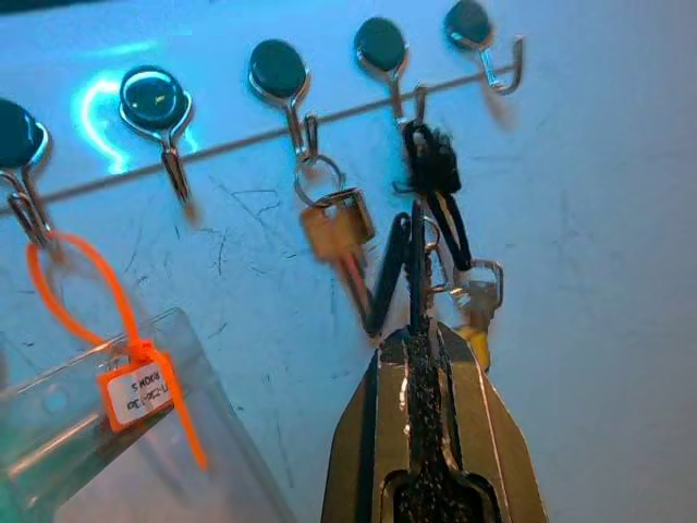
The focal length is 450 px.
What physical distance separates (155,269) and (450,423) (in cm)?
10.5

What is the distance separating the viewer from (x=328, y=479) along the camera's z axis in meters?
0.073

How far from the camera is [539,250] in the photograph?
193mm

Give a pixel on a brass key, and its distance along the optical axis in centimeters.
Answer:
(340, 233), 15.4 centimeters

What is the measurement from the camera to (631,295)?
212 mm

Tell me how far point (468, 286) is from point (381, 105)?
77 millimetres

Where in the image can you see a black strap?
(432, 163)

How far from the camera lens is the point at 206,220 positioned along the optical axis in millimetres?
146

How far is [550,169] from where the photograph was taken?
0.644ft

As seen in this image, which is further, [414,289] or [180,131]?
[180,131]

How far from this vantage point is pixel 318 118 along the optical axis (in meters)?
0.160

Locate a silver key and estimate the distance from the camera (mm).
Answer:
[479,286], 175 mm

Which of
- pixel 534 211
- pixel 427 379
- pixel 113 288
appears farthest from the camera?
pixel 534 211

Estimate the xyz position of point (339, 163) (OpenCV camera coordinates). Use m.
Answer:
(-0.005, -0.035, 0.162)

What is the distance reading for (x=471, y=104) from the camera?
0.600 ft

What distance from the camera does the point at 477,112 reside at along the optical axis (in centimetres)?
18.4

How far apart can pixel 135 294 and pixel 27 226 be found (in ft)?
0.117

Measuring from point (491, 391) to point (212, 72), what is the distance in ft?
0.437

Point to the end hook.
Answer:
(490, 72)

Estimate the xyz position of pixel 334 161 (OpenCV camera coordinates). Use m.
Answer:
(-0.006, -0.036, 0.162)

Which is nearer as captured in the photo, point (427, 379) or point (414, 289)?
point (427, 379)
